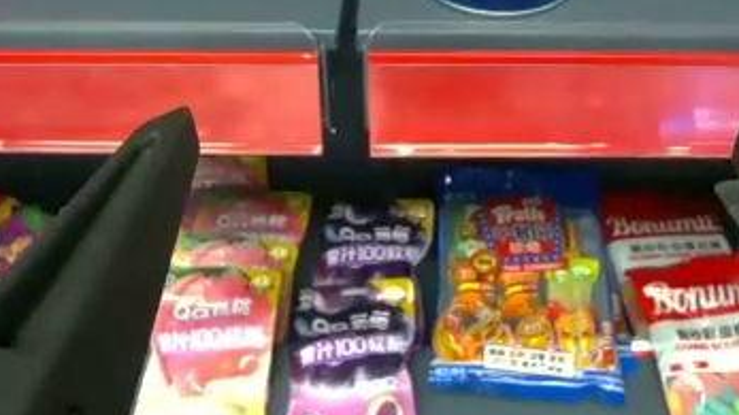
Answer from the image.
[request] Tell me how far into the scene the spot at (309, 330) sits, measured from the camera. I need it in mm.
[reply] 628
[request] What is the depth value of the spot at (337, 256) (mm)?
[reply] 675
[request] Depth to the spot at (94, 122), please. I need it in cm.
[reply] 27.9
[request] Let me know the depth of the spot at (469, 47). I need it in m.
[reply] 0.254
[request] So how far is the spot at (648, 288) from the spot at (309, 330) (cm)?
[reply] 30.2
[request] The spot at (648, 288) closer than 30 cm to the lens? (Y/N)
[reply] N
